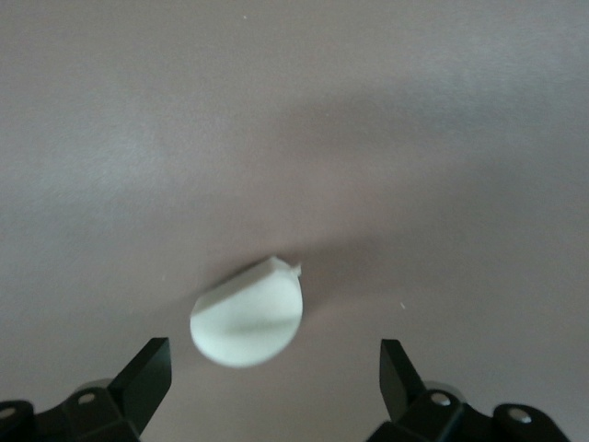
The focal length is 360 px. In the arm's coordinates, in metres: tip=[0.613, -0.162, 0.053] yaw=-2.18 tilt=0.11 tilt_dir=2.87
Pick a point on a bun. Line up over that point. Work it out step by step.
Bun: at (248, 317)
Spot straight below the gripper: (276, 324)
Error right in the image ≈ -0.016 m
Error up in the image ≈ 0.005 m
Image right, in the arm's axes = (cos(yaw), sin(yaw)) = (cos(-2.18), sin(-2.18)) = (-0.572, -0.820)
Image up, in the arm's axes = (-sin(yaw), cos(yaw)) = (0.820, -0.572)
Move = error right × image right + error up × image up = -0.016 × (-0.572, -0.820) + 0.005 × (0.820, -0.572) = (0.013, 0.010) m
Target = tip + move = (0.613, -0.162) + (0.013, 0.010) = (0.626, -0.152) m
Length of the move = √(0.013² + 0.010²) = 0.016 m
Lined up already (within 0.02 m)? 0.016 < 0.02, so yes
